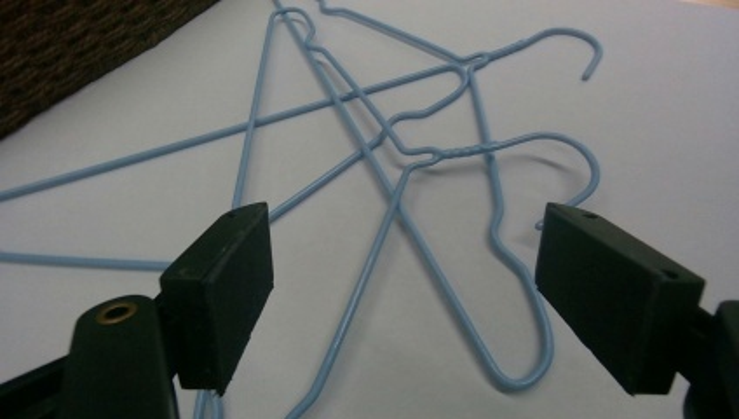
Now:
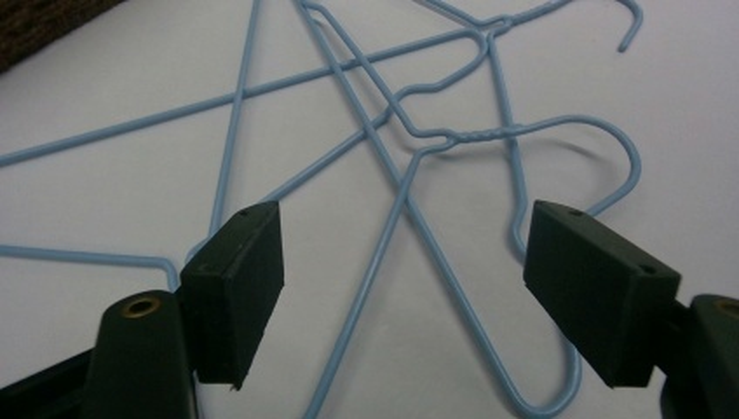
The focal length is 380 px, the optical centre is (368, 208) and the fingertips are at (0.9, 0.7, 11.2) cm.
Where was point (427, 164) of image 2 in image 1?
[416, 178]
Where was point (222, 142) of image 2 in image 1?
[236, 164]
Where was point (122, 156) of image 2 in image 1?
[147, 178]
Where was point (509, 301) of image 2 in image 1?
[491, 292]
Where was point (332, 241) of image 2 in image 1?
[332, 245]
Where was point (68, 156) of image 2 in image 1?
[98, 180]
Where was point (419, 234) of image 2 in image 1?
[410, 237]
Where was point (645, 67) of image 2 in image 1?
[605, 92]
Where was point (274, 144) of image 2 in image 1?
[282, 164]
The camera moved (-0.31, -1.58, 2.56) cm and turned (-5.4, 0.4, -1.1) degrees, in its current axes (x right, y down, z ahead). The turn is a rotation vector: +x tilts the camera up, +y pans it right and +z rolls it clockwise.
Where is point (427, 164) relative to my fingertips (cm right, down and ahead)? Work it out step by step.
Same point in image 1: (416, 178)
Lens distortion: small
Without the rotation = (416, 178) rotated by (5.4, -0.4, 1.1) degrees = (415, 143)
Disparity in y = 143 - 164 = -21 px
Pixels from centre = 143 - 208 = -65 px
Depth = (focal length × move down - pixels from centre × move ahead) / disparity = (380 × (-1.58) - (-65) × 2.56) / (-21) = (-600.4 - (-166.4)) / (-21) = -434 / (-21) = 20.7 cm
Right of the camera = (x - centre x) × depth / focal length = (427 - 368) × 20.7 / 380 = 3.2 cm
Down from the camera = (y - centre y) × depth / focal length = (164 - 208) × 20.7 / 380 = -2.4 cm
Offset = (right, down, depth) - fingertips = (3.2, -2.4, 20.7) - (0.9, 0.7, 11.2) = (2.3, -3.1, 9.5) cm
Would the fingertips close on that exact spot? no
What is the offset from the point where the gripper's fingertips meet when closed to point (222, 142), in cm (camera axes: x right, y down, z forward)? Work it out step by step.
Same point in image 1: (236, 164)
Lens distortion: small
Without the rotation = (236, 164) rotated by (5.4, -0.4, 1.1) degrees = (232, 124)
Disparity in y = 124 - 142 = -18 px
Pixels from centre = 124 - 208 = -84 px
Depth = (focal length × move down - pixels from centre × move ahead) / disparity = (380 × (-1.58) - (-84) × 2.56) / (-18) = (-600.4 - (-215.04)) / (-18) = -385.36 / (-18) = 21.4 cm
Right of the camera = (x - centre x) × depth / focal length = (222 - 368) × 21.4 / 380 = -8.2 cm
Down from the camera = (y - centre y) × depth / focal length = (142 - 208) × 21.4 / 380 = -3.7 cm
Offset = (right, down, depth) - fingertips = (-8.2, -3.7, 21.4) - (0.9, 0.7, 11.2) = (-9.1, -4.4, 10.2) cm
Would the fingertips close on that exact spot? no
